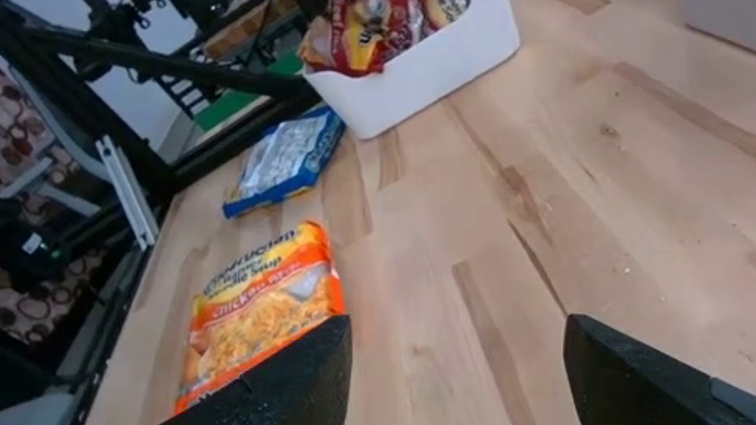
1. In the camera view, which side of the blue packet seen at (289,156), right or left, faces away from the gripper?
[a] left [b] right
[a] left
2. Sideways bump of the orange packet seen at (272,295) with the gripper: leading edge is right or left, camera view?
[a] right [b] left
[b] left
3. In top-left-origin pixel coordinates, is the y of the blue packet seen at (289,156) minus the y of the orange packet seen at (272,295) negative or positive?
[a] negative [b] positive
[a] negative
